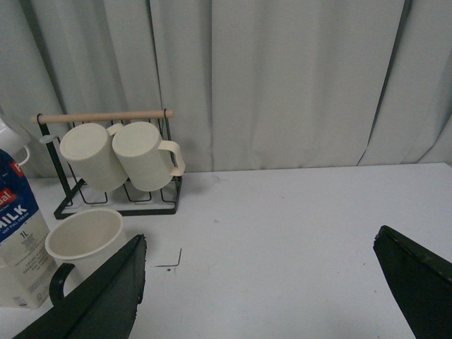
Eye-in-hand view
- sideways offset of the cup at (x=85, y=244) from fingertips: Left: 21.5 centimetres.
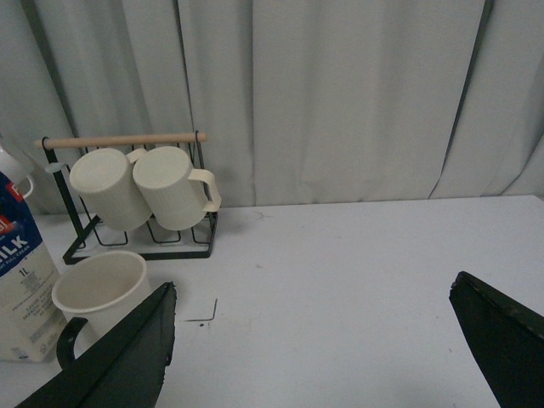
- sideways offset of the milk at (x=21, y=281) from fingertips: Left: 25.0 centimetres.
